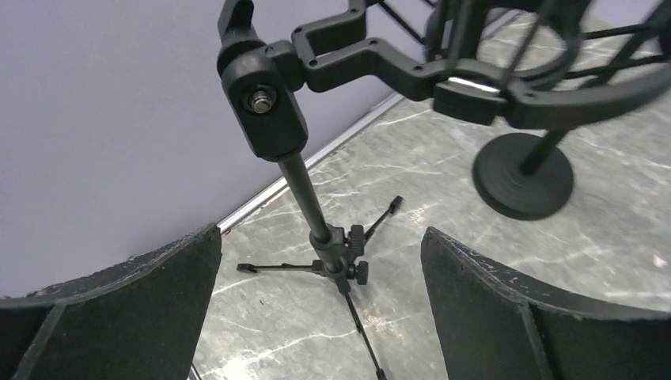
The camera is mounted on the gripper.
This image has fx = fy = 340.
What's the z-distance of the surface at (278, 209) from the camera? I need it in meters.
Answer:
Approximately 0.412 m.
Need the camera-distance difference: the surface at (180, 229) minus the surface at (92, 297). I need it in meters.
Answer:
0.347 m more distance.
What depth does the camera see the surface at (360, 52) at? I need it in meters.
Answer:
Its depth is about 0.091 m.
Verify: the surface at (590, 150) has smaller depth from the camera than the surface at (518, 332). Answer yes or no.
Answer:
no
